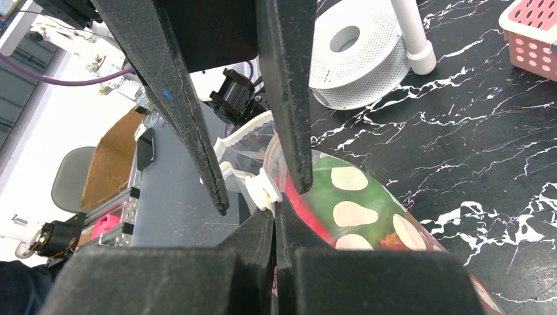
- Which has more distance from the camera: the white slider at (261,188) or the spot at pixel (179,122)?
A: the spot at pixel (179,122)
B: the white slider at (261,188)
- B
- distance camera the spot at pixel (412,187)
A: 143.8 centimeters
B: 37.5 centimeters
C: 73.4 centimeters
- B
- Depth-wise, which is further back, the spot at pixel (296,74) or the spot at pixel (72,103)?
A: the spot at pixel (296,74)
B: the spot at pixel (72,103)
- B
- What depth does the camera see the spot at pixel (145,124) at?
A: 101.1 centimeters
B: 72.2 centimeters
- A
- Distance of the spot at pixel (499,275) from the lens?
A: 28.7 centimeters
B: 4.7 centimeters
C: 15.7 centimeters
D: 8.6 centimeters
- A
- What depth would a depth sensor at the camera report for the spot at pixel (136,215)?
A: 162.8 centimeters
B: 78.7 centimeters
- B
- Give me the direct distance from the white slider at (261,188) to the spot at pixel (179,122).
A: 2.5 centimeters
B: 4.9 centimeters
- B
